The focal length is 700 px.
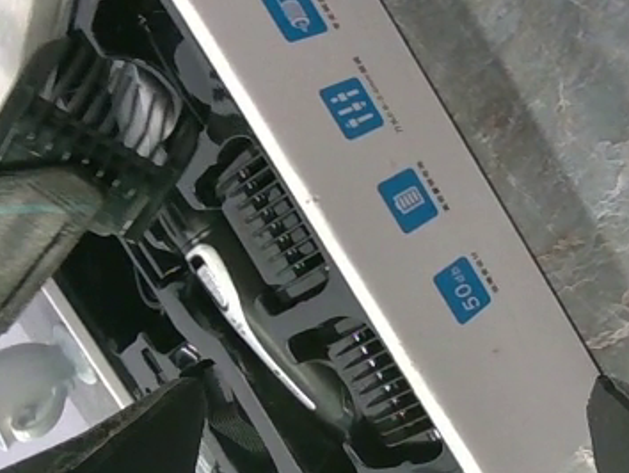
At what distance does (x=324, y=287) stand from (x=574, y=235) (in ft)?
0.251

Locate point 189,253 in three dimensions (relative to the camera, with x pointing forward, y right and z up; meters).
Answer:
(0.267, -0.046, -0.007)

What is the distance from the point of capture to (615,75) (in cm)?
16.5

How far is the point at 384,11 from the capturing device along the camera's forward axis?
0.692 feet

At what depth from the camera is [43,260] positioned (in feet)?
0.701

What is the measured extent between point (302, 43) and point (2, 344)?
786mm

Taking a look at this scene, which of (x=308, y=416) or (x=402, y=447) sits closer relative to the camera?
(x=402, y=447)

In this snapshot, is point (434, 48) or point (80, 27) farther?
point (80, 27)

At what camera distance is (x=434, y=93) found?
21.0 cm

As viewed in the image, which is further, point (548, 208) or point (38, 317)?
point (38, 317)

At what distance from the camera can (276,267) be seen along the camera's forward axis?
23.4 centimetres

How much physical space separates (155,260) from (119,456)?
7.89 inches

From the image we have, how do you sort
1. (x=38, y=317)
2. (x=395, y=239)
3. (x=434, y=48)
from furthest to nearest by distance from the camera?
(x=38, y=317) → (x=434, y=48) → (x=395, y=239)

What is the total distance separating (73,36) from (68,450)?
0.611 feet

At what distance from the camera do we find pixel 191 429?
14.2cm

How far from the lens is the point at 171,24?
23.7 centimetres

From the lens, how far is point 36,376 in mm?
639

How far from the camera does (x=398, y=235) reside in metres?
0.185

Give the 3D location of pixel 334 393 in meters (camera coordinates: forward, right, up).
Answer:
(0.259, 0.008, -0.059)

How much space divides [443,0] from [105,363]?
291mm

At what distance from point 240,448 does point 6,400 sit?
35.9cm

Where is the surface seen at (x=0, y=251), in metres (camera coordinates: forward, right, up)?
(0.212, -0.089, -0.005)

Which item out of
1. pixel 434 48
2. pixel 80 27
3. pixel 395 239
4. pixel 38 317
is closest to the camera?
pixel 395 239
